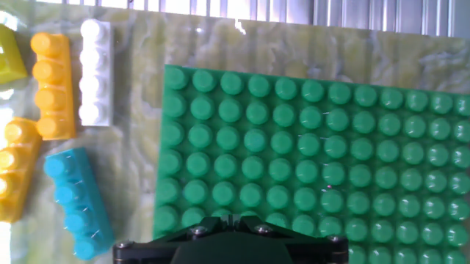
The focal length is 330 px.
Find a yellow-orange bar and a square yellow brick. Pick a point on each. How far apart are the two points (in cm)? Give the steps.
Yellow-orange bar: at (49, 45), depth ≈ 38.0 cm
Square yellow brick: at (12, 66), depth ≈ 38.3 cm
Offset in the image plane ≈ 5.1 cm
Depth offset = 38.3 - 38.0 = 0.3 cm
Total distance = sqrt(offset in the image plane^2 + depth offset^2) = sqrt(5.1^2 + 0.3^2) = 5.1 cm
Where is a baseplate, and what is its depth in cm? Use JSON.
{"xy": [332, 157], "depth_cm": 38.9}
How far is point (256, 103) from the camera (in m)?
0.380
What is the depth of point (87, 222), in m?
0.368
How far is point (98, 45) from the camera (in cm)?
39.5
